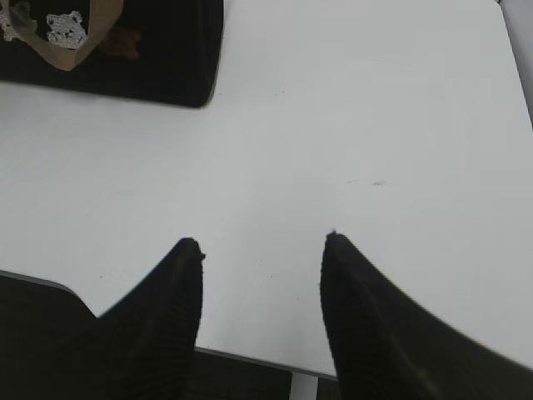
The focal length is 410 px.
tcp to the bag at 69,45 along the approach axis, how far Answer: approximately 29.2 cm
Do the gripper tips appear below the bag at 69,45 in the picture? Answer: yes
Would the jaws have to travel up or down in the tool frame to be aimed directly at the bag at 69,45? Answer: up
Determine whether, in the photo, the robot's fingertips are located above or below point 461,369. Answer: above
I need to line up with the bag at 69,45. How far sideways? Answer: 16.8 cm to the left
